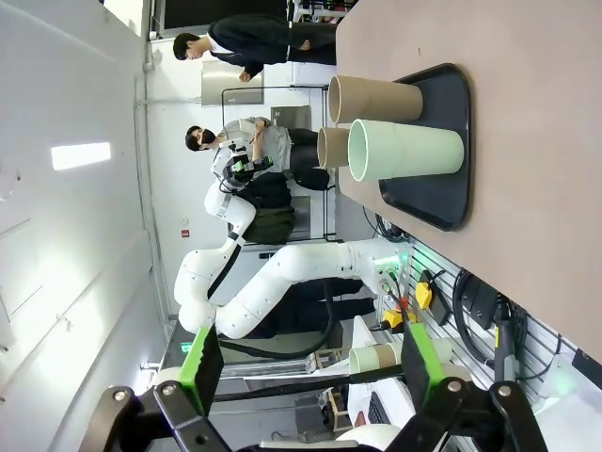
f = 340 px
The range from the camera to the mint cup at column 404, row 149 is 43.4 centimetres.
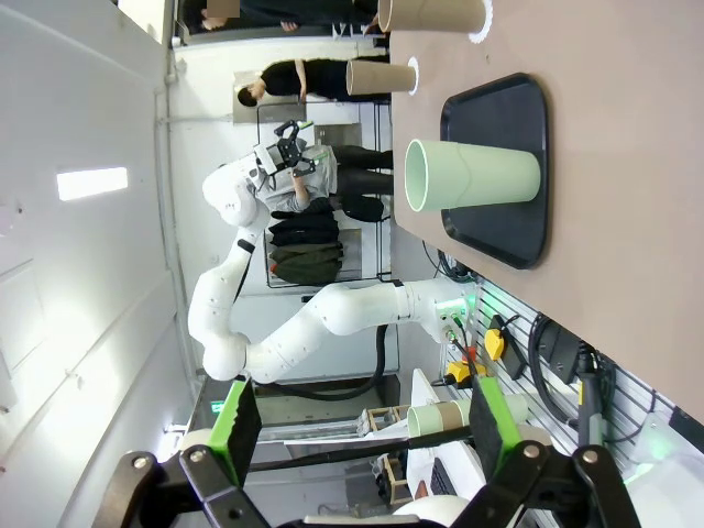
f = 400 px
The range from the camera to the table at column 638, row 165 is 29.5 centimetres.
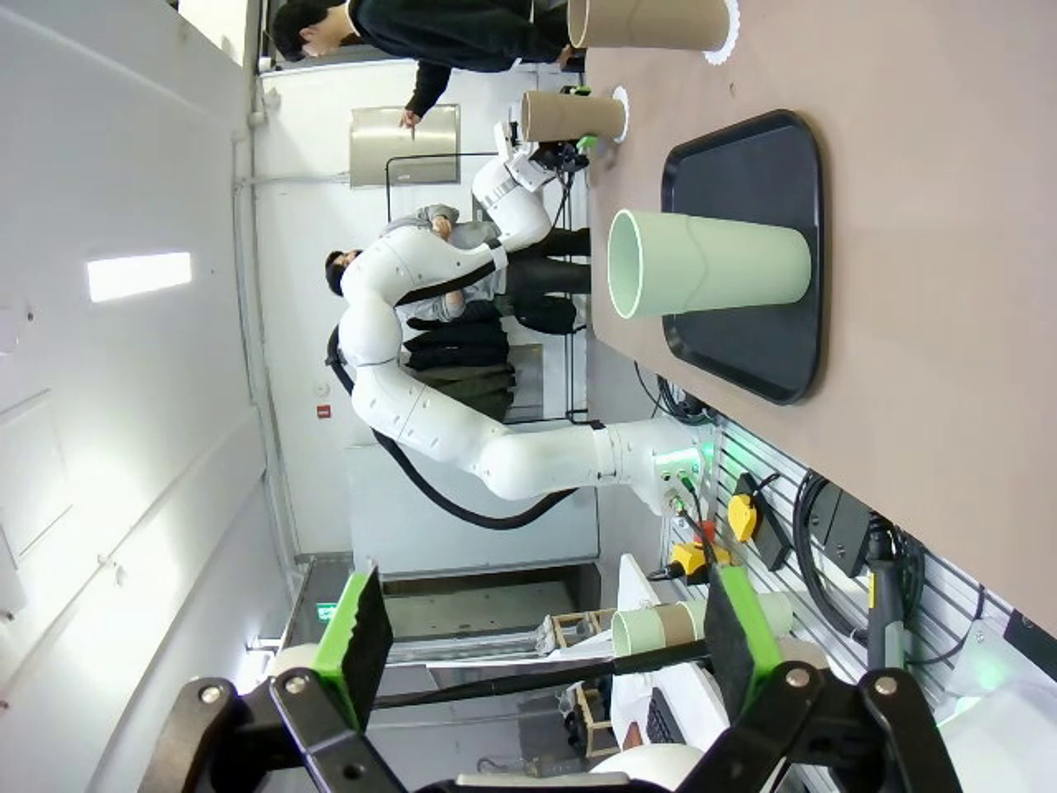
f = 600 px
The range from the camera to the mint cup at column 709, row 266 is 43.5 centimetres.
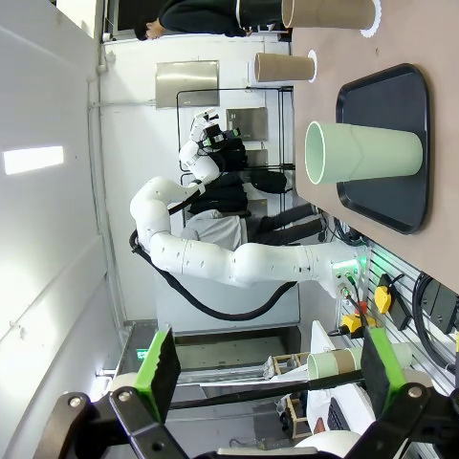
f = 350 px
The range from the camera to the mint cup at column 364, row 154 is 43.6 centimetres.
